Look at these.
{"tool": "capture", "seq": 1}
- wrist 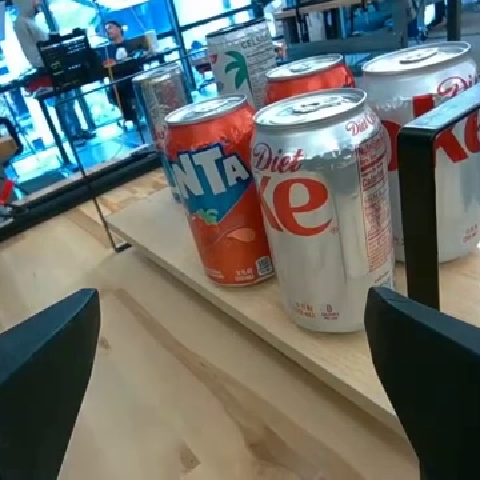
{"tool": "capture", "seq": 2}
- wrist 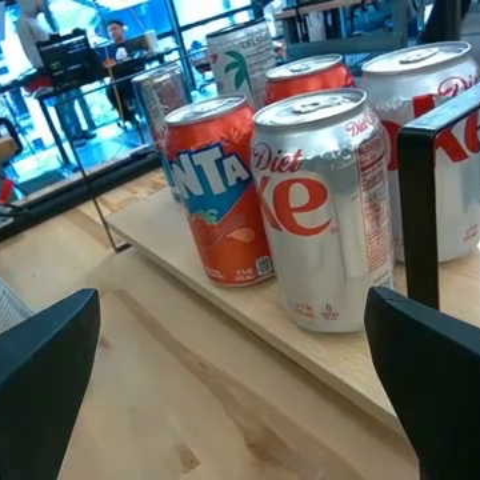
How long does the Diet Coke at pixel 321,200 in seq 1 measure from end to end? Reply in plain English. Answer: Physically, the Diet Coke at pixel 321,200 in seq 1 is about 13.1 cm in length.
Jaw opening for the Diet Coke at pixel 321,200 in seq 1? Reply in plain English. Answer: The Diet Coke at pixel 321,200 in seq 1 has a width of 6.3 cm.
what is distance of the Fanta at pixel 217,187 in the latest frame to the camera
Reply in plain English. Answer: The distance from the camera to the Fanta at pixel 217,187 in the latest frame is 27.4 cm.
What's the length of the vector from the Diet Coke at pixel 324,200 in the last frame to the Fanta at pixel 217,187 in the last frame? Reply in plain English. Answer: Taking depth into account, the Diet Coke at pixel 324,200 in the last frame and the Fanta at pixel 217,187 in the last frame are 8.5 cm apart.
